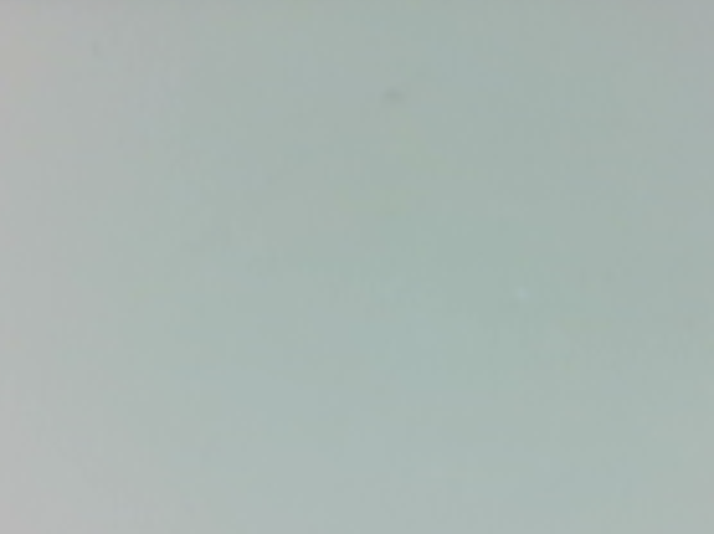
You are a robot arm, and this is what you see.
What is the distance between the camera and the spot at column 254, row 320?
It's roughly 0.320 meters from the lens.
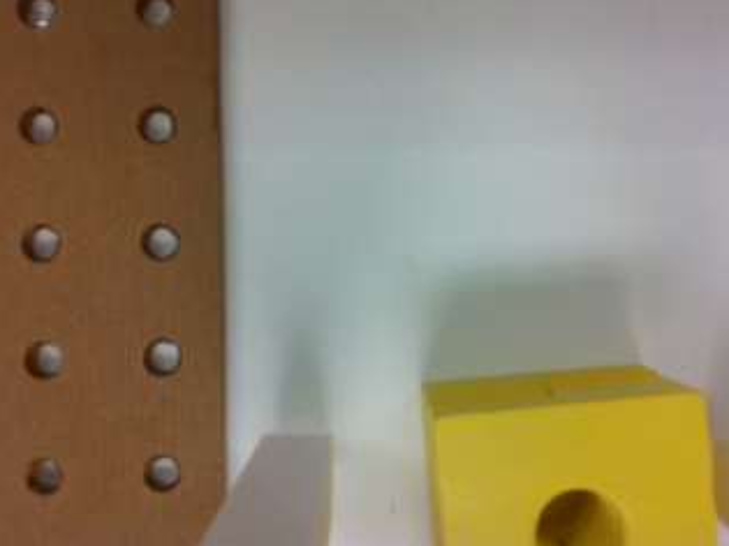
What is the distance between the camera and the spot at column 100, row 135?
It's roughly 0.155 meters from the lens.
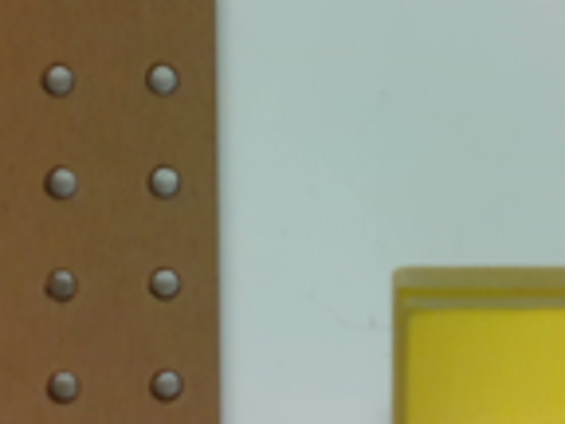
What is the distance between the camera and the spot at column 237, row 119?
It's roughly 0.297 meters from the lens.
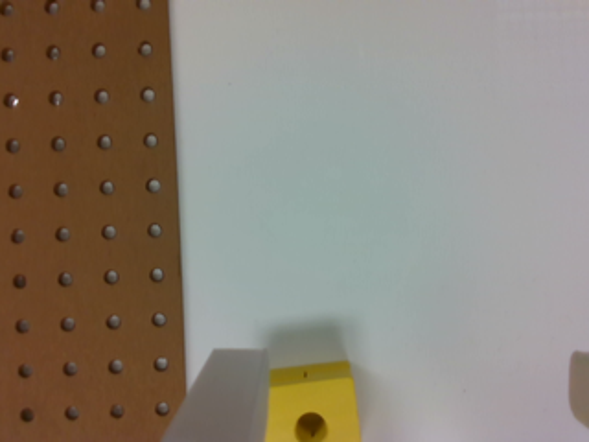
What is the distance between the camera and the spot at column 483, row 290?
It's roughly 0.320 meters from the lens.
